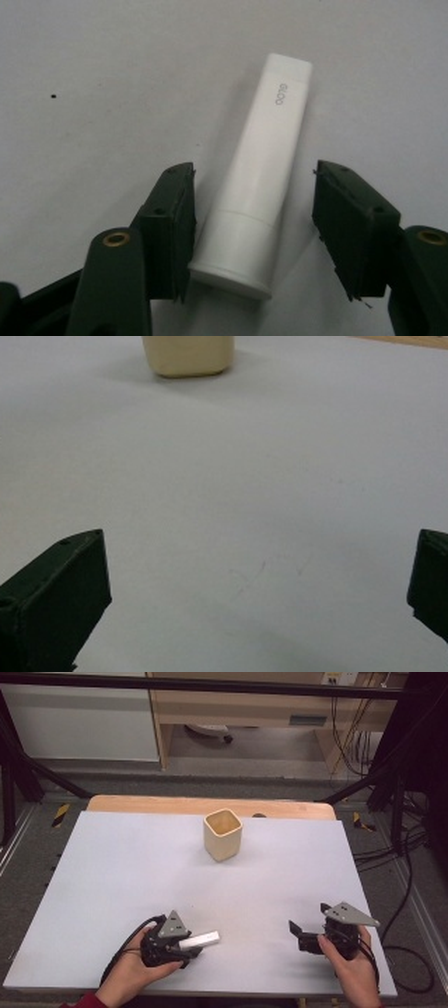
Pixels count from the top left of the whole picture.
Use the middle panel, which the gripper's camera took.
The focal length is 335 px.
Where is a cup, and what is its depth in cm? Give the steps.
Pixel: (188, 355)
Opposite edges: (146, 357), (233, 357)
Size in the image = 233 − 146 = 87 px
Actual size ≈ 7.9 cm
Depth = focal length × actual size ÷ size in the image = 335 × 7.9 ÷ 87 = 30.4 cm
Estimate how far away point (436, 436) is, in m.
0.233
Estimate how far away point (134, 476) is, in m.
0.223
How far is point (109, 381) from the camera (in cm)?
32.1
